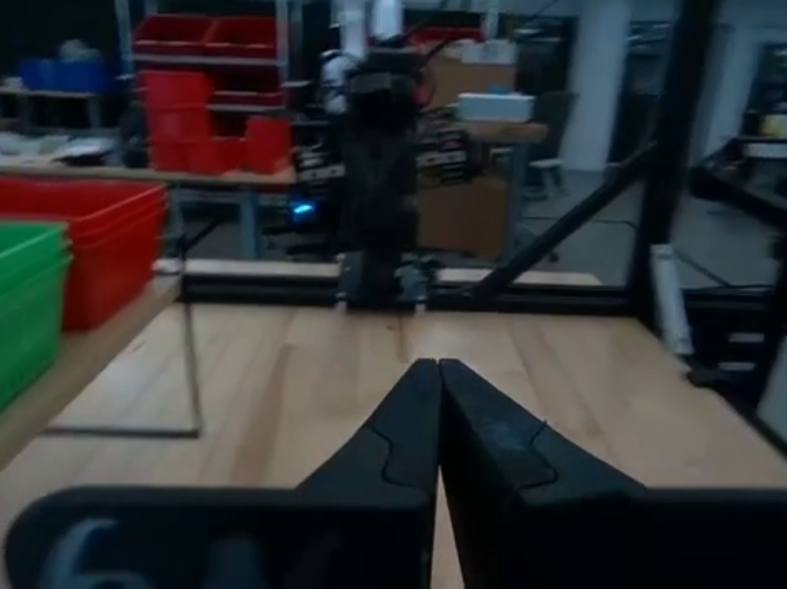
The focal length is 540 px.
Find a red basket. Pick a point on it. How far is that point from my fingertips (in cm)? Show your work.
Where the fingertips would meet: at (445, 390), depth ≈ 11.0 cm
Red basket: at (168, 34), depth ≈ 455.4 cm
Forward = object depth - fingertip depth = 455.4 - 11.0 = 444.4 cm
Right of the fingertips ≈ -194.8 cm
Down from the fingertips ≈ -226.1 cm
Total distance = √(forward² + right² + down²) = √(444.4² + (-194.8)² + (-226.1)²) = 535.3 cm
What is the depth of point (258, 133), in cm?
233.1
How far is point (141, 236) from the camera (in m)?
0.370
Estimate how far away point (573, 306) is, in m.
0.799
